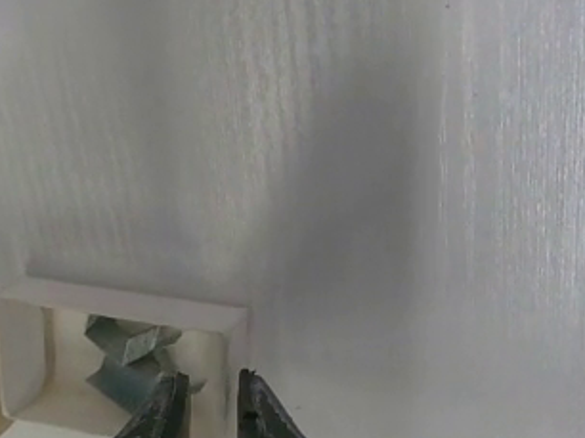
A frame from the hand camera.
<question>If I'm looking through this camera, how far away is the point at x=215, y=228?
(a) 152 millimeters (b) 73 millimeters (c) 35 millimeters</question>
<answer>a</answer>
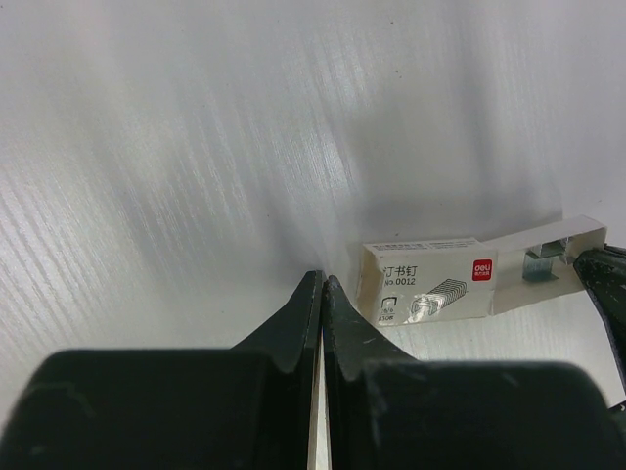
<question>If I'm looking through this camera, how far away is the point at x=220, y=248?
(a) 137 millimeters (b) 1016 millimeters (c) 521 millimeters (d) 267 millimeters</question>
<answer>a</answer>
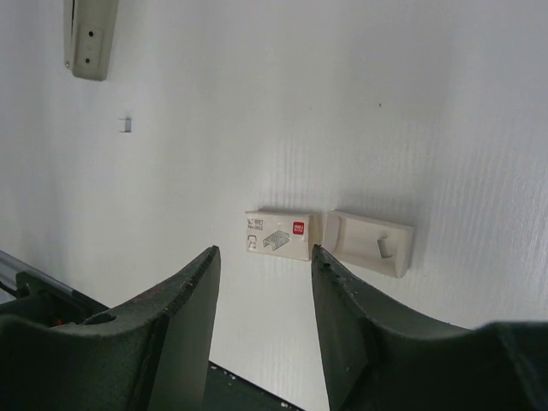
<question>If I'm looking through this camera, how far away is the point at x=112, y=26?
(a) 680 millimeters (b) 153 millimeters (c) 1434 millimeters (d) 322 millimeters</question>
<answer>d</answer>
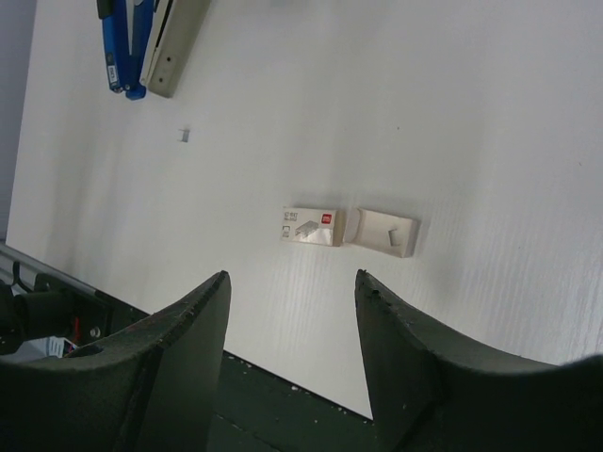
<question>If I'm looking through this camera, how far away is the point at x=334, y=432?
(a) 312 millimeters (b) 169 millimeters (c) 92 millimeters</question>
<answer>a</answer>
